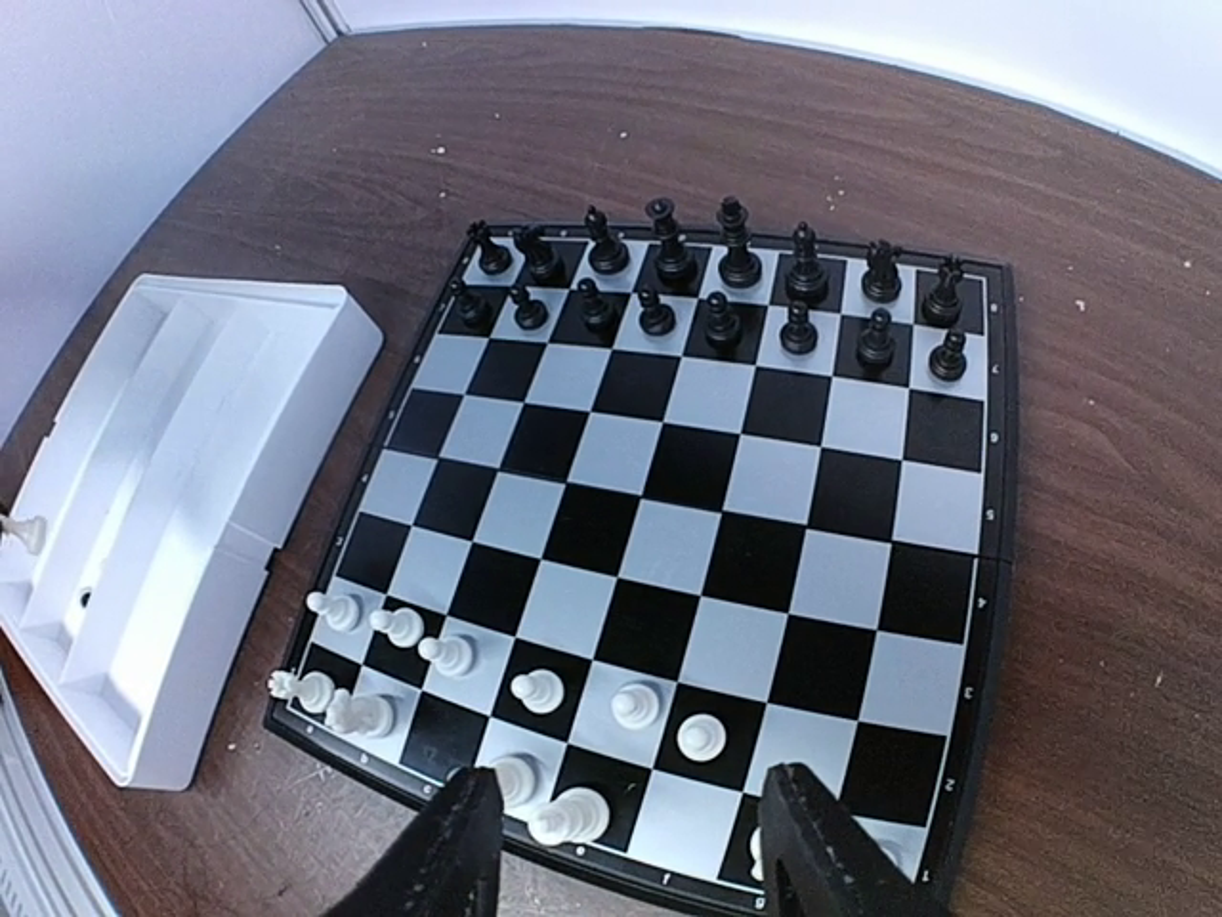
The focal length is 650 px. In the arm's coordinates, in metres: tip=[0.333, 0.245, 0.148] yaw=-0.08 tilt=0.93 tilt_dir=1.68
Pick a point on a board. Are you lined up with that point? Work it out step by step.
Board: at (757, 530)
Going straight down, the gripper lands at: (719, 785)
Offset right in the image ≈ 0.018 m
Offset up in the image ≈ 0.089 m
Image right, in the arm's axes = (cos(yaw), sin(yaw)) = (cos(-0.08), sin(-0.08)) = (0.997, -0.080)
Image up, in the arm's axes = (-sin(yaw), cos(yaw)) = (0.080, 0.997)
Move = offset right × image right + offset up × image up = 0.018 × (0.997, -0.080) + 0.089 × (0.080, 0.997) = (0.025, 0.087) m
Target = tip + move = (0.333, 0.245) + (0.025, 0.087) = (0.358, 0.332) m
Distance to move = √(0.025² + 0.087²) = 0.091 m
Lined up (within 0.02 m)? 0.091 ≥ 0.02, so no
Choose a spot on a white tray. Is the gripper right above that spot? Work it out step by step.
White tray: at (205, 405)
Going straight down, the gripper lands at: (719, 785)
Offset right in the image ≈ -0.289 m
Offset up in the image ≈ 0.193 m
Image right, in the arm's axes = (cos(yaw), sin(yaw)) = (cos(-0.08), sin(-0.08)) = (0.997, -0.080)
Image up, in the arm's axes = (-sin(yaw), cos(yaw)) = (0.080, 0.997)
Move = offset right × image right + offset up × image up = -0.289 × (0.997, -0.080) + 0.193 × (0.080, 0.997) = (-0.273, 0.216) m
Target = tip + move = (0.333, 0.245) + (-0.273, 0.216) = (0.060, 0.461) m
Distance to move = √((-0.273)² + 0.216²) = 0.348 m
Lined up (within 0.02 m)? 0.348 ≥ 0.02, so no
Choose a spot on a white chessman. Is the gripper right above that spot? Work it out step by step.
White chessman: at (575, 816)
Going straight down, the gripper lands at: (719, 785)
Offset right in the image ≈ -0.047 m
Offset up in the image ≈ -0.010 m
Image right, in the arm's axes = (cos(yaw), sin(yaw)) = (cos(-0.08), sin(-0.08)) = (0.997, -0.080)
Image up, in the arm's axes = (-sin(yaw), cos(yaw)) = (0.080, 0.997)
Move = offset right × image right + offset up × image up = -0.047 × (0.997, -0.080) + (-0.010) × (0.080, 0.997) = (-0.048, -0.006) m
Target = tip + move = (0.333, 0.245) + (-0.048, -0.006) = (0.285, 0.239) m
Distance to move = √((-0.048)² + (-0.006)²) = 0.048 m
Lined up (within 0.02 m)? 0.048 ≥ 0.02, so no
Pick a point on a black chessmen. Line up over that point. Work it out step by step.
Black chessmen: at (739, 272)
Going straight down, the gripper lands at: (719, 785)
Offset right in the image ≈ 0.026 m
Offset up in the image ≈ 0.202 m
Image right, in the arm's axes = (cos(yaw), sin(yaw)) = (cos(-0.08), sin(-0.08)) = (0.997, -0.080)
Image up, in the arm's axes = (-sin(yaw), cos(yaw)) = (0.080, 0.997)
Move = offset right × image right + offset up × image up = 0.026 × (0.997, -0.080) + 0.202 × (0.080, 0.997) = (0.042, 0.199) m
Target = tip + move = (0.333, 0.245) + (0.042, 0.199) = (0.375, 0.444) m
Distance to move = √(0.042² + 0.199²) = 0.203 m
Lined up to begin with (within 0.02 m)? 0.203 ≥ 0.02, so no
